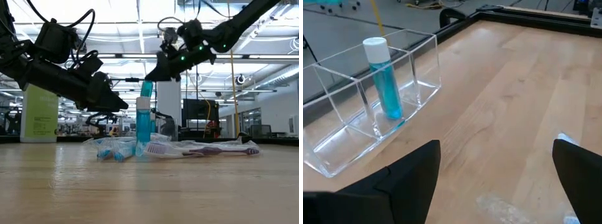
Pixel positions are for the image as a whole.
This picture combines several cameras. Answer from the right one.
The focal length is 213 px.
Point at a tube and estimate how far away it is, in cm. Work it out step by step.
Position in the image: (384, 76)
Edges: (373, 37), (395, 119)
Size in pixels = √((395 - 373)² + (119 - 37)²) = 85 px
Actual size ≈ 9.6 cm
Depth = focal length × actual size / size in pixels = 213 × 9.6 / 85 = 24.1 cm
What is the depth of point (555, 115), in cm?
27.0
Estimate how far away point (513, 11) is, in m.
0.586
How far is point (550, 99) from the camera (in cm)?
29.5
